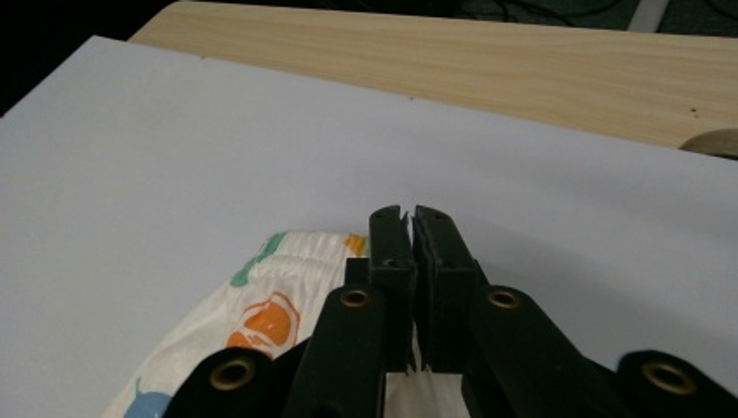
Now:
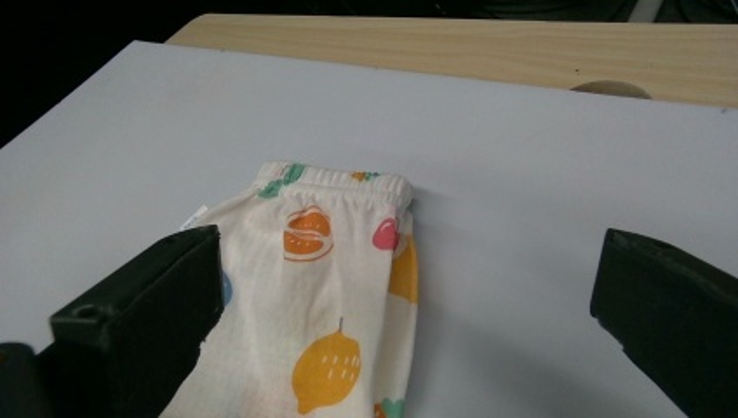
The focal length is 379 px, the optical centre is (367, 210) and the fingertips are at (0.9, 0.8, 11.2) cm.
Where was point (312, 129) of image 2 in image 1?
[329, 188]
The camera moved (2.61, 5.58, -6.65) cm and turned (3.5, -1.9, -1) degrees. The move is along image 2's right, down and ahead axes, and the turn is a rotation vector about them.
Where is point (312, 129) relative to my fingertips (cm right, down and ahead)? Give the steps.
Same point in image 1: (329, 188)
Lens distortion: small
Corrected for the turn = (329, 188) rotated by (-3.5, 1.9, 1) degrees = (342, 211)
Parallax in y = 211 − 129 = 82 px
Pixels from centre = 211 − 210 = 1 px
Depth = (focal length × move down − pixels from centre × move ahead) / parallax = (379 × 5.58 − 1 × (-6.65)) / 82 = (2114.82 − (-6.65)) / 82 = 2121.47 / 82 = 25.9 cm
Right of the camera = (x − centre x) × depth / focal length = (312 − 367) × 25.9 / 379 = -3.8 cm
Down from the camera = (y − centre y) × depth / focal length = (129 − 210) × 25.9 / 379 = -5.5 cm
From the fingertips = (right, down, depth) − fingertips = (-3.8, -5.5, 25.9) − (0.9, 0.8, 11.2) = (-4.7, -6.3, 14.7) cm
Would the fingertips close on that exact spot? no
